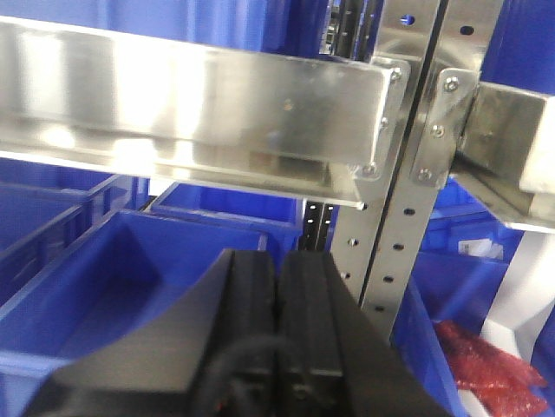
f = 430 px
**Question:** Estimate the camera's range to point (129,75). Use centimeters.
**Answer:** ~30.0 centimetres

**Question:** Estimate the camera's range to point (180,102). Use centimeters.
**Answer:** ~30.7 centimetres

**Question:** Estimate the camera's range to point (512,212). Use centimeters.
**Answer:** ~35.5 centimetres

**Question:** Estimate the camera's range to point (282,157). Use centimeters.
**Answer:** ~33.8 centimetres

**Question:** Estimate the camera's range to point (16,204). Use centimeters.
**Answer:** ~98.0 centimetres

**Question:** Estimate the camera's range to point (387,26). Use centimeters.
**Answer:** ~39.5 centimetres

